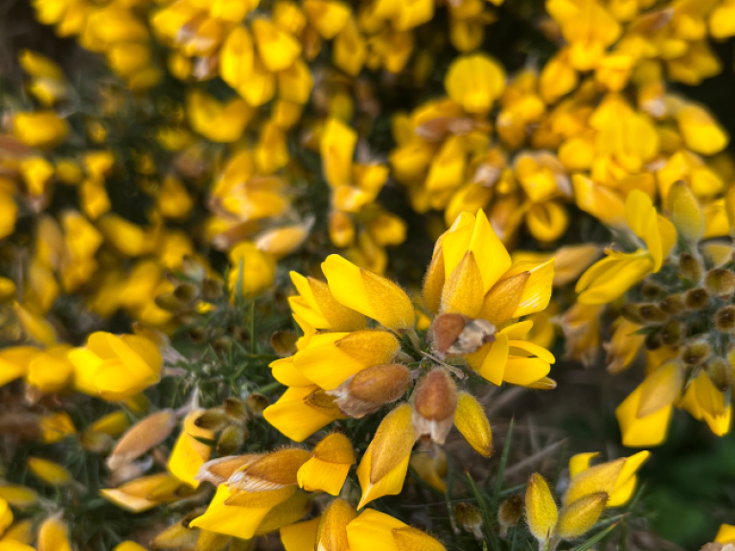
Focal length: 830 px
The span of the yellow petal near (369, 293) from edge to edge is 0.6 cm.
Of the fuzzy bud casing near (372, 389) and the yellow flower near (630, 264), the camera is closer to the fuzzy bud casing.
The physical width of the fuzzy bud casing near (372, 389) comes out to 0.6 cm.
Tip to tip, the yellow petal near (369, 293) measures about 1.7 cm.
